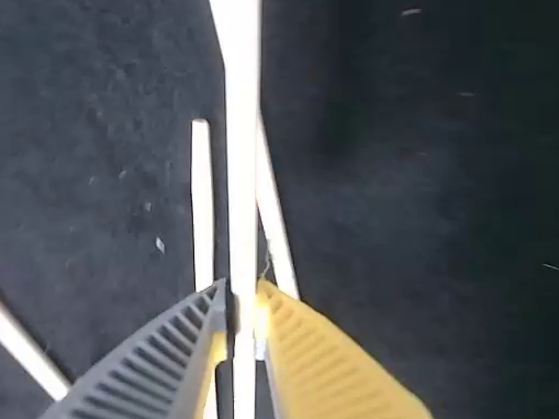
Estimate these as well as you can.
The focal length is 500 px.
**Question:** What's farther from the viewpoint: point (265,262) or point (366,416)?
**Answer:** Point (265,262).

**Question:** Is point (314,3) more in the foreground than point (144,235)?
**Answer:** Yes.

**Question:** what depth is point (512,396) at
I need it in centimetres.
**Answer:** 20.3 cm.

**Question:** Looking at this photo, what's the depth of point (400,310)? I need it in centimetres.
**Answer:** 17.6 cm.

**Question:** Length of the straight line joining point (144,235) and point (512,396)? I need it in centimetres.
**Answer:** 15.8 cm.

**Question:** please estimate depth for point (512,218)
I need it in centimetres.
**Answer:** 15.9 cm.

